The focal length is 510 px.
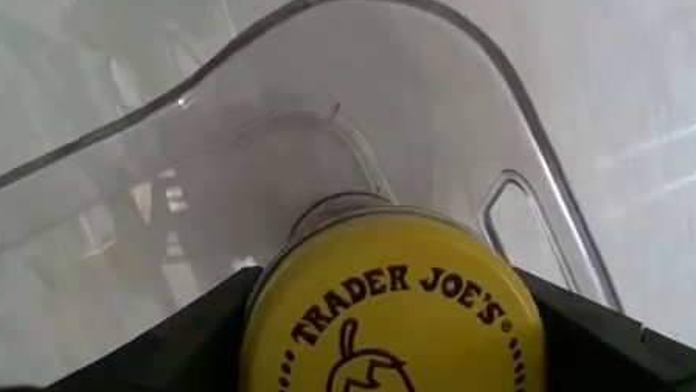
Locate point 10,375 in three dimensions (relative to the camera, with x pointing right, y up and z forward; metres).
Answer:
(-0.132, -0.070, 0.191)

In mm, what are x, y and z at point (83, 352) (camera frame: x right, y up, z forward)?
(-104, -62, 194)

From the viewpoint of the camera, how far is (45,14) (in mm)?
181

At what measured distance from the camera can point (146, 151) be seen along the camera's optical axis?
19.1 centimetres

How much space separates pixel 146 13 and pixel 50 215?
0.278ft

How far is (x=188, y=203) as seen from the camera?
195 millimetres

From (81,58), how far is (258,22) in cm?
6.7

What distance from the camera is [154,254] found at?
195 mm

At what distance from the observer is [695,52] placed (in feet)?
0.73

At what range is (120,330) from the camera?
19.6 centimetres

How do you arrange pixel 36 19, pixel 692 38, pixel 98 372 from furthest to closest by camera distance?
pixel 692 38, pixel 36 19, pixel 98 372

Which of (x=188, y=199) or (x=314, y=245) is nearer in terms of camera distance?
(x=314, y=245)

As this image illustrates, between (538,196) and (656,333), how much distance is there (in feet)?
0.49

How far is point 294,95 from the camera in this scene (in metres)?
0.20

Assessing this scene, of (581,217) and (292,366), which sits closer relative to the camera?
(292,366)

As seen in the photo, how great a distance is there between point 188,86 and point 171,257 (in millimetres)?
67

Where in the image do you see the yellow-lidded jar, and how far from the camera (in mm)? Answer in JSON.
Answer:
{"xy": [392, 347], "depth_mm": 79}

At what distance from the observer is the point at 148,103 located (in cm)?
19.0
